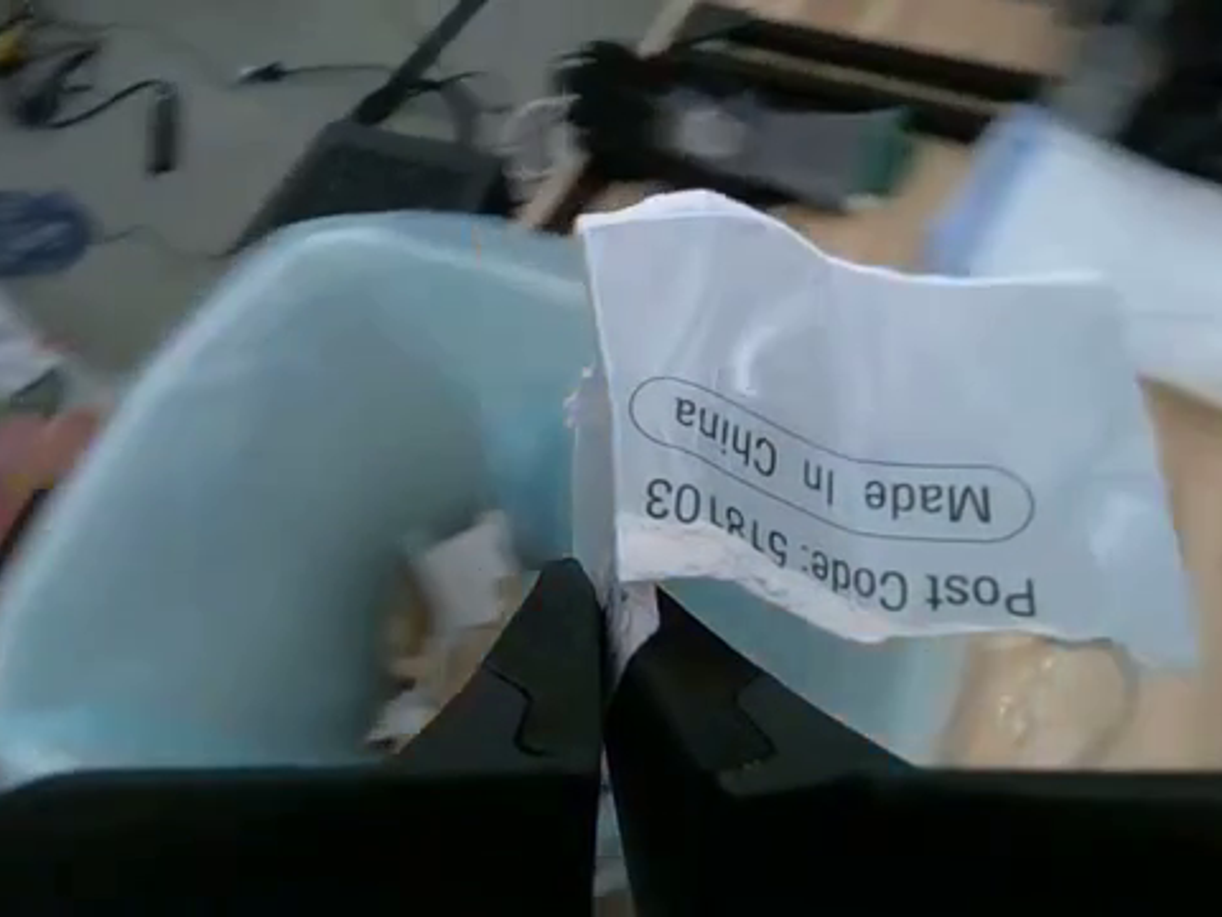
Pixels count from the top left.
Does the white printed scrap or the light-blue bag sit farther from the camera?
light-blue bag
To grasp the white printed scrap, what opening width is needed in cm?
6.2
